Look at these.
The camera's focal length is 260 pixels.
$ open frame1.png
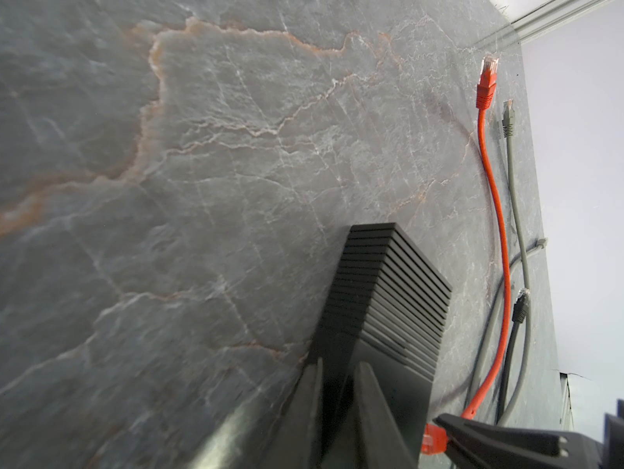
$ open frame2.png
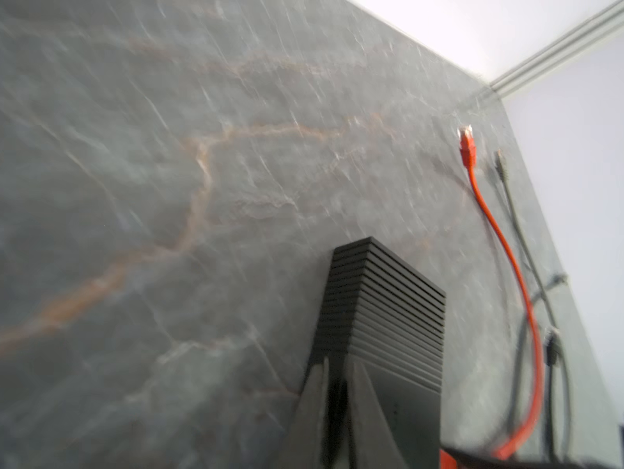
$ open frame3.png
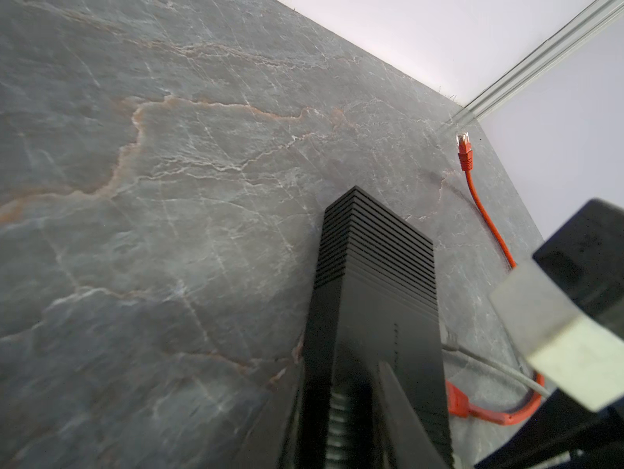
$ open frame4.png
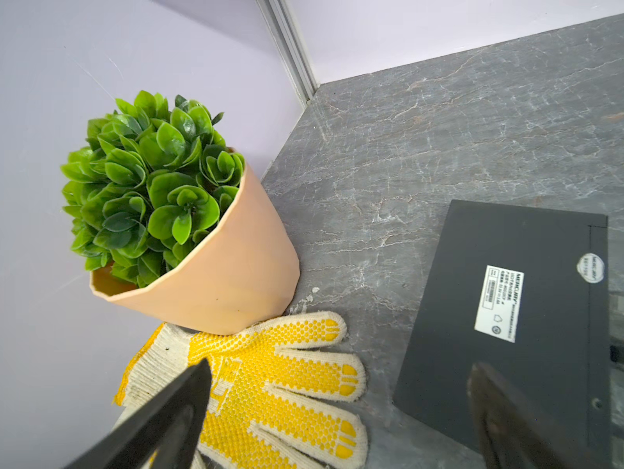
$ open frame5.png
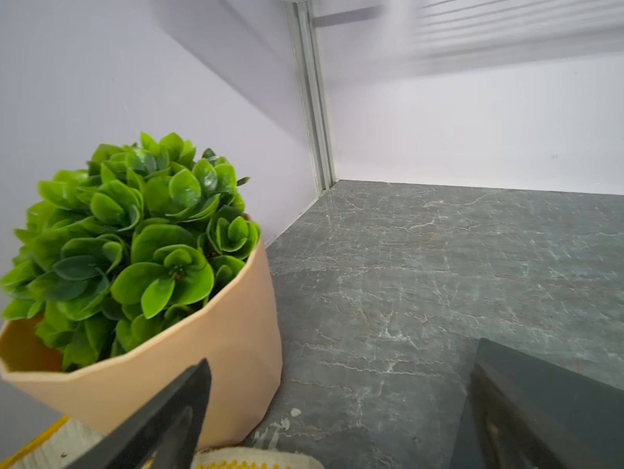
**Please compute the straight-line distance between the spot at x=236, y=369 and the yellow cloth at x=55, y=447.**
Approx. 0.153 metres

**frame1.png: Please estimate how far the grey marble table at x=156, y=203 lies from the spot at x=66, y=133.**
Approx. 0.025 metres

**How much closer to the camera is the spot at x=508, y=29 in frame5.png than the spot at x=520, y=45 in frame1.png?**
0.104 metres

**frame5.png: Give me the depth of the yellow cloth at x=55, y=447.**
Approx. 0.199 metres

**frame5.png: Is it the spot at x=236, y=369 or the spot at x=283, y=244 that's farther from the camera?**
The spot at x=283, y=244

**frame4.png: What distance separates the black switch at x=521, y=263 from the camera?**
Approx. 0.170 metres

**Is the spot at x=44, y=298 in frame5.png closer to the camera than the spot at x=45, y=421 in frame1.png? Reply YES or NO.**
NO

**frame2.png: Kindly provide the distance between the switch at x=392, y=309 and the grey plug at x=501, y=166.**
Approx. 0.355 metres

